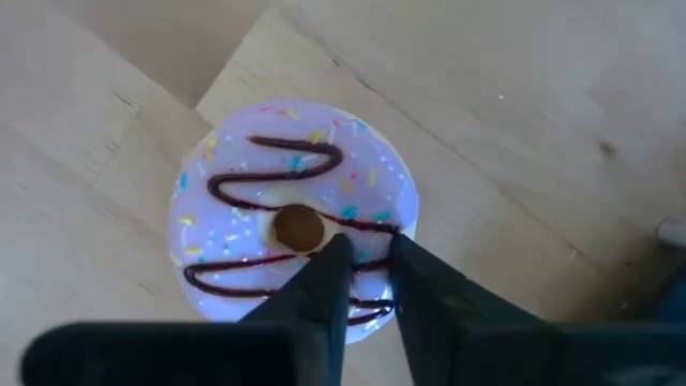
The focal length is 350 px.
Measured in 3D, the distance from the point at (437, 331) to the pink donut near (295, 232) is 5 centimetres.
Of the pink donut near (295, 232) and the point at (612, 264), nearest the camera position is the pink donut near (295, 232).
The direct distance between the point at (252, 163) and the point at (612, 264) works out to 14 centimetres.
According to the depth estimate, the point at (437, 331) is 7 centimetres from the camera.
